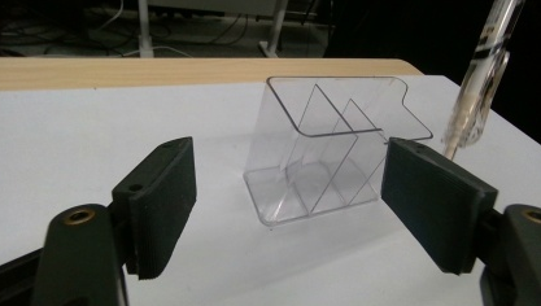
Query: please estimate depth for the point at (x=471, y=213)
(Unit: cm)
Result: The distance between the lens and the point at (x=471, y=213) is 7.0 centimeters.
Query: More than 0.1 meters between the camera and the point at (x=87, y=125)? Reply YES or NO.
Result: YES
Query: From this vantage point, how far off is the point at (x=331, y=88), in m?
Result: Relative to the camera, the point at (x=331, y=88) sits at a depth of 0.224 meters.
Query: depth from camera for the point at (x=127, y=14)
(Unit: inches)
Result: Looking through the camera, the point at (x=127, y=14) is about 68.3 inches away.
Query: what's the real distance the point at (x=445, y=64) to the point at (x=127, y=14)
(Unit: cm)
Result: Measured point to point, the point at (x=445, y=64) and the point at (x=127, y=14) are 176.5 centimeters apart.
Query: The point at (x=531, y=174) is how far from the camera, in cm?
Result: The point at (x=531, y=174) sits 37.6 centimeters from the camera.
